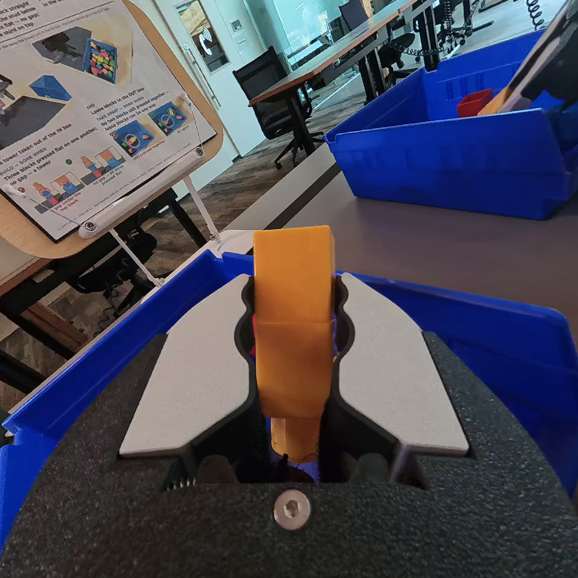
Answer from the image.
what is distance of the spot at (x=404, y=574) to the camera 0.041 metres
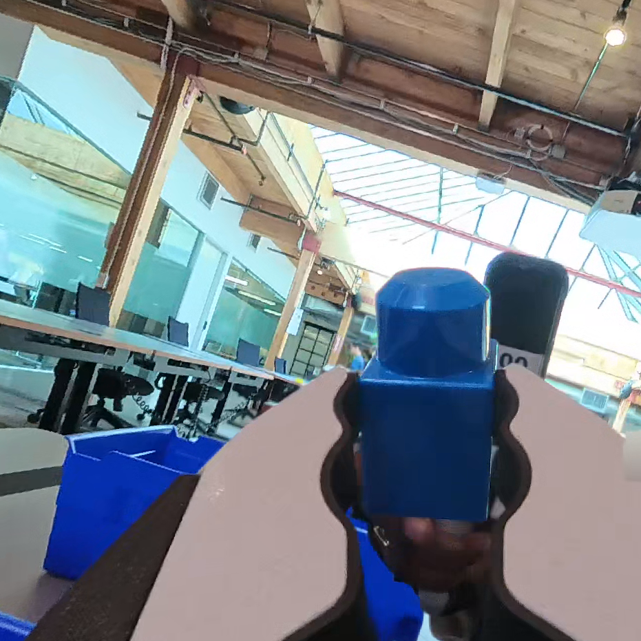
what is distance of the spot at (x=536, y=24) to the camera 3.651 metres
